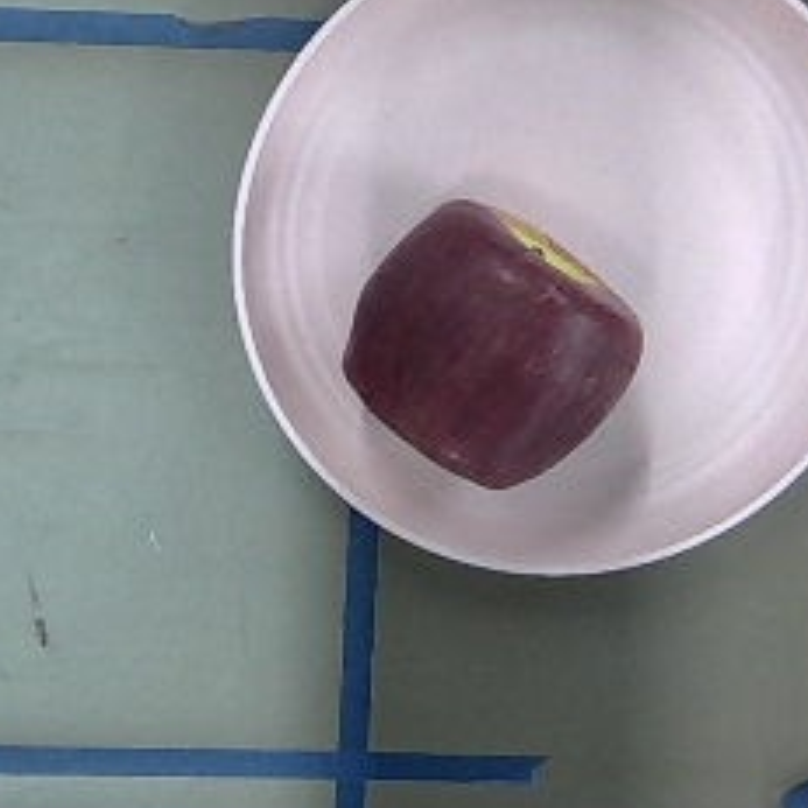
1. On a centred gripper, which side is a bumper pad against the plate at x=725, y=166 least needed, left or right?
left
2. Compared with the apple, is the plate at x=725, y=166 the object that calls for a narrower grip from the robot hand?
no
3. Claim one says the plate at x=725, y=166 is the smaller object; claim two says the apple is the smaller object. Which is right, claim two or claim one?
claim two
